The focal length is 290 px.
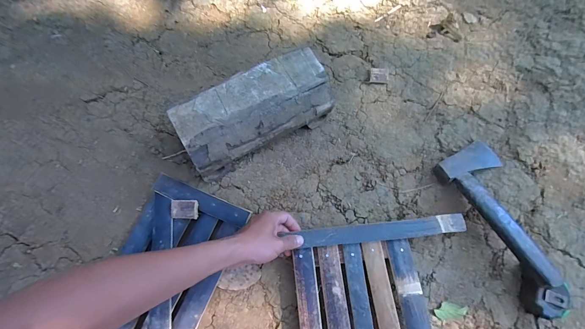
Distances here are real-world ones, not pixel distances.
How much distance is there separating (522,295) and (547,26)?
644mm

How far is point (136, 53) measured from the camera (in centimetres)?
67.4

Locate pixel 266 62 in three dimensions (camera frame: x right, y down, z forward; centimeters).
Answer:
(-4.7, -18.8, 53.5)

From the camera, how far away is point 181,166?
1.922 ft

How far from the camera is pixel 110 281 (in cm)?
27.3

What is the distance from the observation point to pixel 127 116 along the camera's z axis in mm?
620

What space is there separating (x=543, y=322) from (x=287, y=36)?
75.3 centimetres

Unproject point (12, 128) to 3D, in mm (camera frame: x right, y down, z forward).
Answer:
(-611, -79, 632)

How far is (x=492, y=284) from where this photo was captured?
0.51 meters

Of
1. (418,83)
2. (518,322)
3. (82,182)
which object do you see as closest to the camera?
(518,322)

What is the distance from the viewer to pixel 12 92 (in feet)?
2.21

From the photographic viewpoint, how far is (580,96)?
625 mm

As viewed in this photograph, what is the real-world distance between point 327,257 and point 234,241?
173mm

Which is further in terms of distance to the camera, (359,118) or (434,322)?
(359,118)

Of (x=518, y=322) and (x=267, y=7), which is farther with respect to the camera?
(x=267, y=7)

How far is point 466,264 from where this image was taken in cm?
52.0

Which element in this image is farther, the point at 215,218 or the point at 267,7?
the point at 267,7

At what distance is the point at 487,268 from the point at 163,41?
83.1 cm

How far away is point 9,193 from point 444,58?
961 millimetres

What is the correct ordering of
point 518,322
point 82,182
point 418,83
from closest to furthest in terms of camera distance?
point 518,322 → point 82,182 → point 418,83

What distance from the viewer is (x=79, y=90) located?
632mm

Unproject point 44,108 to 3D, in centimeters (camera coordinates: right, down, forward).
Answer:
(-53.7, -12.1, 62.8)

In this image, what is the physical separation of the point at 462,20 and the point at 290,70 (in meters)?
0.51
